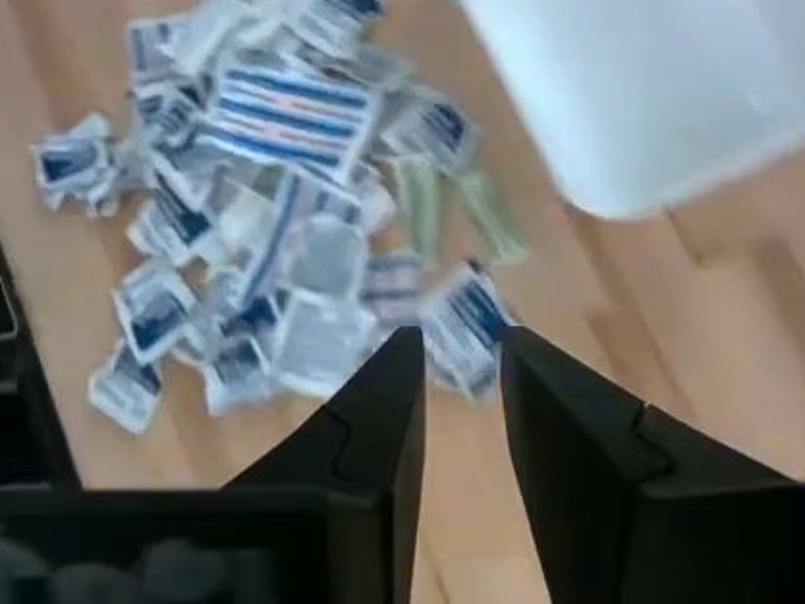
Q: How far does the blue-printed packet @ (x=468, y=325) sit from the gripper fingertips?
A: 220 millimeters
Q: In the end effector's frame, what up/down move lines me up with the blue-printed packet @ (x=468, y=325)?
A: down by 93 millimeters
